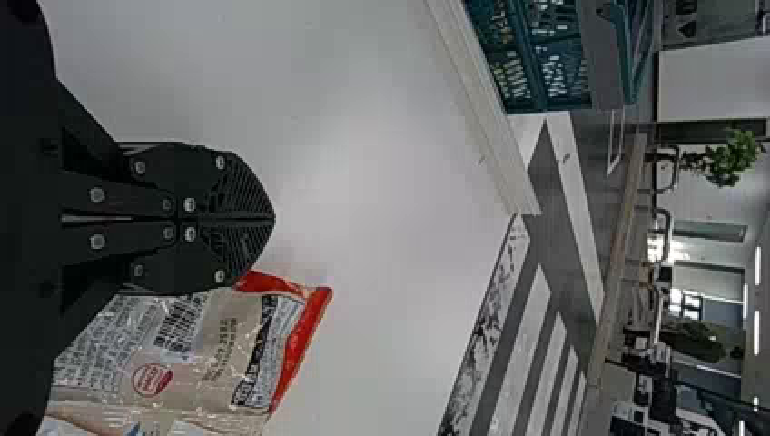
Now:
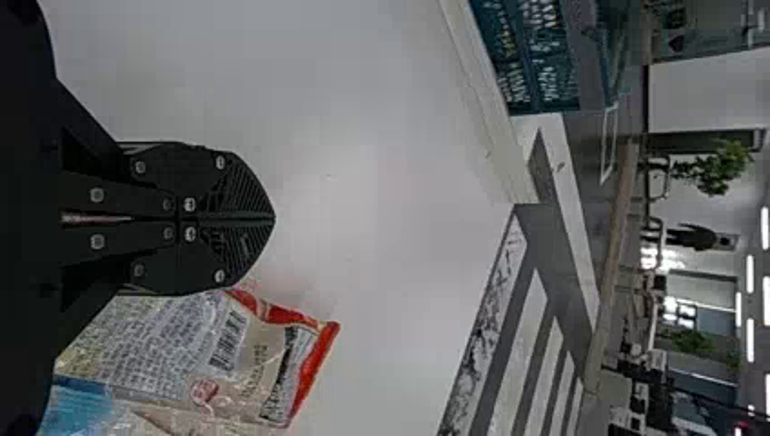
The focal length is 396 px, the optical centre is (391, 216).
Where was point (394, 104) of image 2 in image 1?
[355, 105]
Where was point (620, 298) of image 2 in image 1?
[625, 292]
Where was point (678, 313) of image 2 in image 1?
[683, 304]
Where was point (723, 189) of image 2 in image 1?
[733, 180]
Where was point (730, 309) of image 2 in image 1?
[738, 301]
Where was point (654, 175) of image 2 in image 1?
[662, 166]
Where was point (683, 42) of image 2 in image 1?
[695, 28]
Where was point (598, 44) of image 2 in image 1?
[616, 25]
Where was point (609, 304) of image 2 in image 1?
[614, 297]
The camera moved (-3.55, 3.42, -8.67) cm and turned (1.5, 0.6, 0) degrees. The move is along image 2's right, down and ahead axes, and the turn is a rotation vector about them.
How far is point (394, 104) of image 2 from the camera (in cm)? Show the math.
In image 1: (355, 105)
Lens distortion: small
Corrected for the turn = (355, 105) rotated by (-1.5, -0.6, 0) degrees = (351, 116)
Parallax in x = 351 − 394 = -43 px
Pixels from centre = 351 − 391 = -40 px
Depth = (focal length × move right − pixels from centre × move ahead) ÷ parallax = (396 × (-3.55) − (-40) × (-8.67)) ÷ (-43) = (-1405.8 − 346.8) ÷ (-43) = -1752.6 ÷ (-43) = 40.8 cm
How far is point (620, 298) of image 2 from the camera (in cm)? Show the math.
In image 1: (625, 292)
Lens distortion: small
Corrected for the turn = (625, 292) rotated by (-1.5, -0.6, 0) degrees = (621, 302)
Parallax in y = 302 − 298 = 4 px, too small to triangulate
Estimated depth ≈ 693.8 cm
